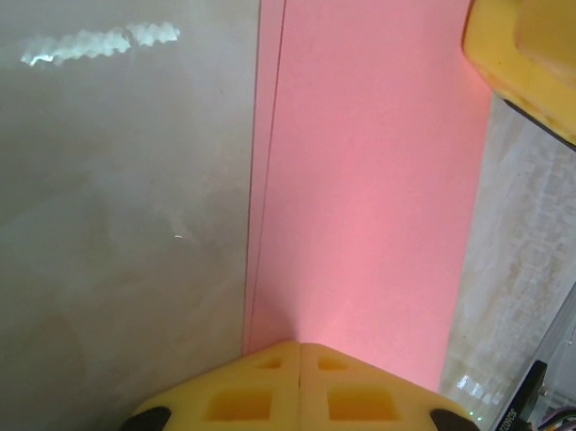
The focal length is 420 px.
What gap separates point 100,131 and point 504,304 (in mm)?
245

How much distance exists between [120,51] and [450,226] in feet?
0.390

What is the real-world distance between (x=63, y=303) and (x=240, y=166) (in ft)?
0.103

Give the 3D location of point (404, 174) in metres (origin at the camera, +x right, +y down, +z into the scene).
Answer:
(0.029, -0.010, 0.106)

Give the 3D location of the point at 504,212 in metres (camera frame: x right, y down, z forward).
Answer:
(0.095, -0.001, 0.181)

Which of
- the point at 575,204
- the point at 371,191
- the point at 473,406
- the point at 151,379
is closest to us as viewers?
the point at 151,379

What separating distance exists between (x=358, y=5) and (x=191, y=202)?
4.7 cm

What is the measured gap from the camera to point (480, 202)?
154 mm

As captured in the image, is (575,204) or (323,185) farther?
(575,204)

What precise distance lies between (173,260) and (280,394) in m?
0.028

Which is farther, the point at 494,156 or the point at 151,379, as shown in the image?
the point at 494,156

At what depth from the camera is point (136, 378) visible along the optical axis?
0.065m

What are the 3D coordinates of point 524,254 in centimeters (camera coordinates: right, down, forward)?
(13.3, 2.2, 23.3)

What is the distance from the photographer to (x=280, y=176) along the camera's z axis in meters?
0.074

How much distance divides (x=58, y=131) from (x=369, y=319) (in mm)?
92

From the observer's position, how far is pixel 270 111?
6.8cm

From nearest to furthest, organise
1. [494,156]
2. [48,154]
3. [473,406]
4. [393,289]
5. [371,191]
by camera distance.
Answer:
[48,154] < [371,191] < [393,289] < [494,156] < [473,406]

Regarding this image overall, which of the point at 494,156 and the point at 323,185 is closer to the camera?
the point at 323,185

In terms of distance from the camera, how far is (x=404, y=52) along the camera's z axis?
3.52 inches

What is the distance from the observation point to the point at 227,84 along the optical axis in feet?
0.198

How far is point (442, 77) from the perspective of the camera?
0.344ft

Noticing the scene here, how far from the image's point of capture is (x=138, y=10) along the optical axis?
49 mm

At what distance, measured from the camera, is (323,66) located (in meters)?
0.073
